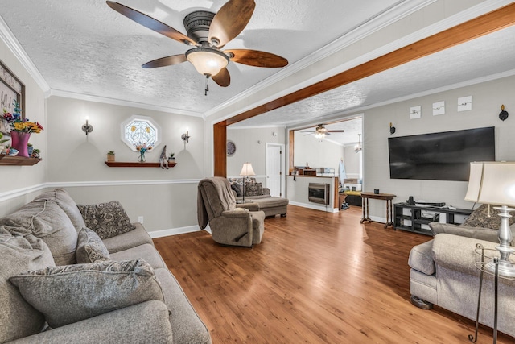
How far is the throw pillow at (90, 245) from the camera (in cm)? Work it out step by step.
Edge pixels: (85, 227), (85, 263)
Physical size ≈ 22.4 cm
Apparent size = 263 - 227 = 36 px
Focal length ≈ 230 px
Distance from the camera = focal length * physical size / apparent size = 230 * 22.4 / 36 = 143.1 cm
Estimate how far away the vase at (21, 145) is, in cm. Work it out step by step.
Edge pixels: (20, 131), (20, 156)
Physical size ≈ 21.5 cm
Apparent size = 156 - 131 = 25 px
Distance from the camera = focal length * physical size / apparent size = 230 * 21.5 / 25 = 197.8 cm
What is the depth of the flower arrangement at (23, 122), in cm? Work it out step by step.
Edge pixels: (13, 103), (41, 131)
Physical size ≈ 33.1 cm
Apparent size = sqrt((41 - 13)^2 + (131 - 103)^2) = 40 px
Distance from the camera = focal length * physical size / apparent size = 230 * 33.1 / 40 = 190.3 cm
